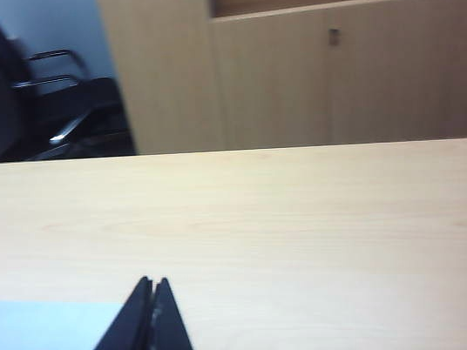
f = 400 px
Tell me how to nudge the arm so it's aiming right at the silver laptop seen at (5, 326).
Options: left 20.3 centimetres, then down 32.4 centimetres | left 20.3 centimetres, then up 32.4 centimetres | right 20.3 centimetres, then down 32.4 centimetres | right 20.3 centimetres, then up 32.4 centimetres
left 20.3 centimetres, then down 32.4 centimetres
how far ahead of the gripper tips is the silver laptop seen at (5, 326) along its axis
Options: 30.0 centimetres | 13.6 centimetres | 20.2 centimetres
20.2 centimetres
